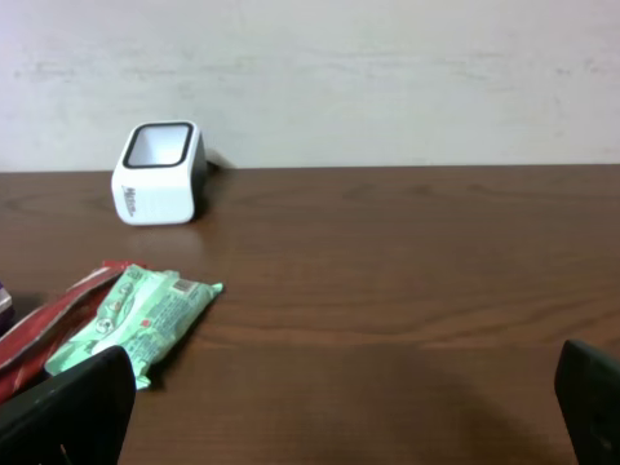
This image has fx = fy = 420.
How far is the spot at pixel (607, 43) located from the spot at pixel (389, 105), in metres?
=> 0.279 metres
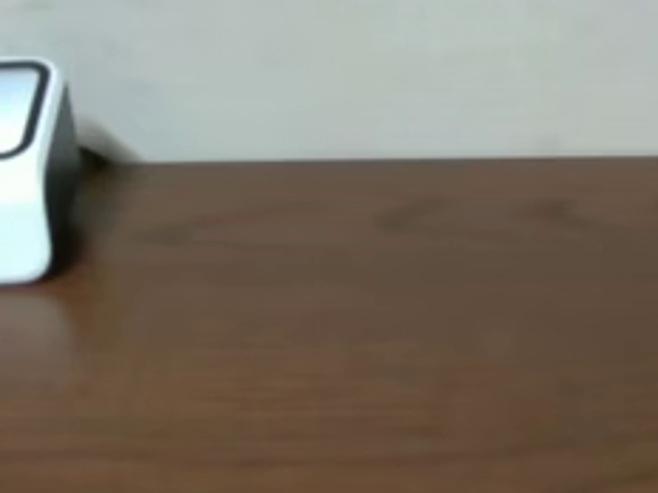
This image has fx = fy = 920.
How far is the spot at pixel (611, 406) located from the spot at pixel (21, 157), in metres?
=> 0.308 metres
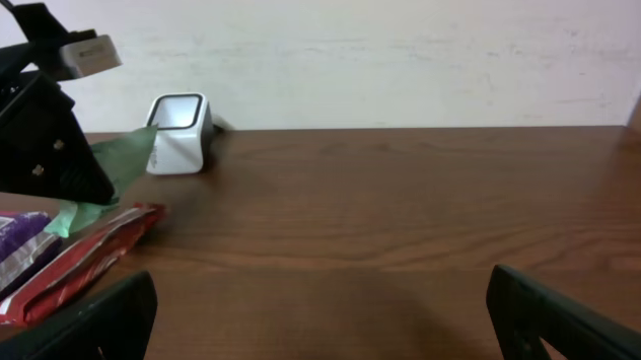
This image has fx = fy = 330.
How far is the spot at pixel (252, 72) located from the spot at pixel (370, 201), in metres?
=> 0.313 metres
